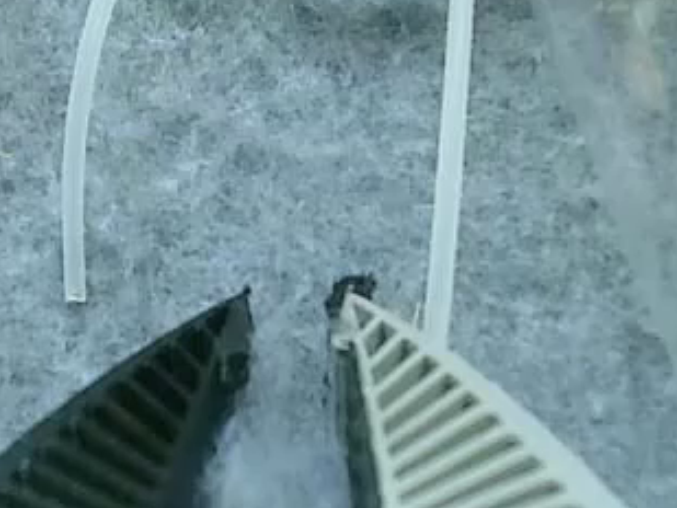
the camera and point (450, 259) less than 0.066 m apart? Answer: no
Distance from point (469, 106) to point (450, 259)? Use a full sentence. Answer: The estimated distance from point (469, 106) to point (450, 259) is 0.021 m.
How far is point (272, 123) away from point (450, 1)? Use a full sentence. Answer: The vector from point (272, 123) to point (450, 1) has a length of 0.029 m.
Does point (469, 106) fall at a range of less than 0.2 m from the camera? Answer: yes
